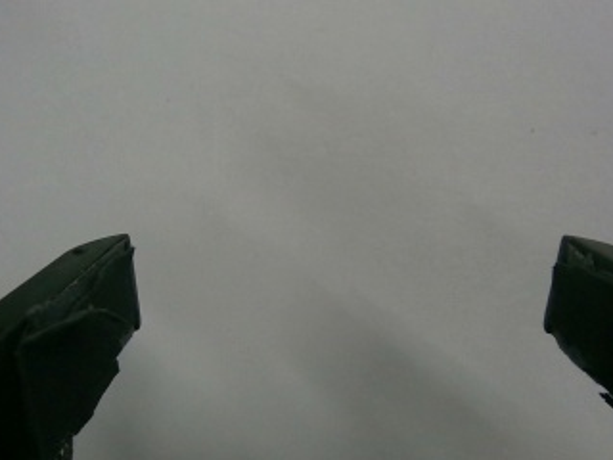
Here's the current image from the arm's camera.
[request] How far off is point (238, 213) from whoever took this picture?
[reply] about 0.164 meters
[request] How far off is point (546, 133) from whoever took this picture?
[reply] about 0.178 meters
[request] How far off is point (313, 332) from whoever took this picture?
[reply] about 0.147 meters
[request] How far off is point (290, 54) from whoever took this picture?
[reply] about 0.197 meters
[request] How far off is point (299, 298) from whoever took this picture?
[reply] about 0.151 meters
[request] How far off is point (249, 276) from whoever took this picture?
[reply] about 0.154 meters
